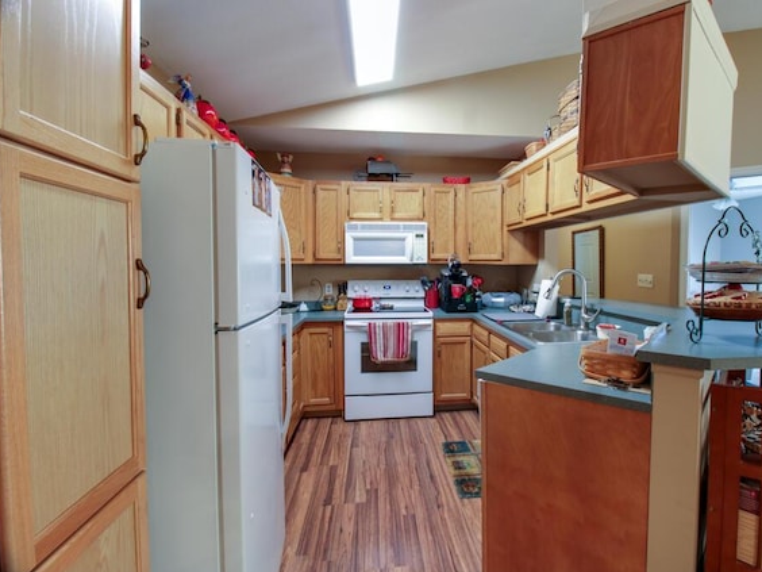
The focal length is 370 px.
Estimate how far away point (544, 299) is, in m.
2.291
